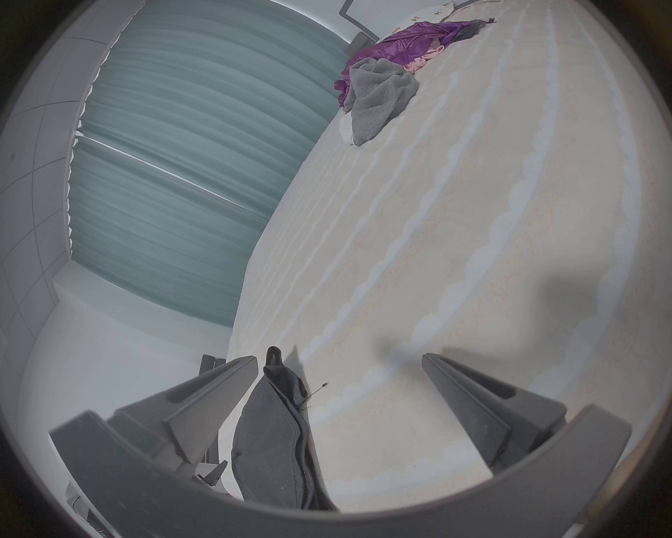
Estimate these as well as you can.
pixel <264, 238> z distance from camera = 107.9 centimeters
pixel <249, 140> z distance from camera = 114.9 centimeters
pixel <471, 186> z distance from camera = 11.7 centimeters
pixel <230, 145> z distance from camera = 112.3 centimeters
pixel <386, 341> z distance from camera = 13.5 centimeters
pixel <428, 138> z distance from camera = 17.3 centimeters
